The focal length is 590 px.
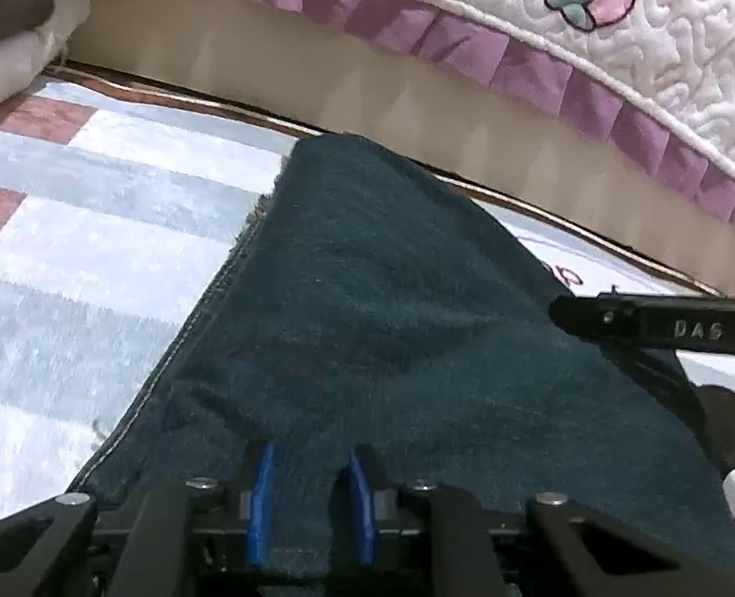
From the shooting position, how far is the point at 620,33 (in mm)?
389

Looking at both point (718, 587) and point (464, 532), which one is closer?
point (718, 587)

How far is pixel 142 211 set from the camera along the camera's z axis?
292mm

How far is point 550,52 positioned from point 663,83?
0.10m

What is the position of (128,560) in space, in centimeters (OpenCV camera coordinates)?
(-3.3, 3.7, 7.3)

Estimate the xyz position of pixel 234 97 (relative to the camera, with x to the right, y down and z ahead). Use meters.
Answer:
(-0.100, -0.158, 0.435)

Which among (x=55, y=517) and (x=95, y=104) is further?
(x=95, y=104)

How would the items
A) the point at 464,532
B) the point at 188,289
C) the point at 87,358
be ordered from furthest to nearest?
the point at 188,289, the point at 87,358, the point at 464,532

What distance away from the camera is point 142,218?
28.7cm

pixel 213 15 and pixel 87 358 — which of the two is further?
pixel 213 15

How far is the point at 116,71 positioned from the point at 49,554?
16.06 inches

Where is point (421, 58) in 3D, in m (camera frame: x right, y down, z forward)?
(0.043, -0.180, 0.418)

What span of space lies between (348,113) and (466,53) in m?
0.10

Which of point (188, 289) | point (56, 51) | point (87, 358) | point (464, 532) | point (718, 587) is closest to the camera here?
point (718, 587)

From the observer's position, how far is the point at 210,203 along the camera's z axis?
321 millimetres

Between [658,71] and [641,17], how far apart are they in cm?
4.7

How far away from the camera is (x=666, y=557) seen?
0.252 ft

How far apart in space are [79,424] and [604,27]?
42.3 cm

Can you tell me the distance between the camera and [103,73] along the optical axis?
384 mm

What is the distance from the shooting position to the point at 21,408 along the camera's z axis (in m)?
0.18

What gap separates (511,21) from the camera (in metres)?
0.39

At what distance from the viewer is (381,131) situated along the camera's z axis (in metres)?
0.46

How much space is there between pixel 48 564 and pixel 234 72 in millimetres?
417
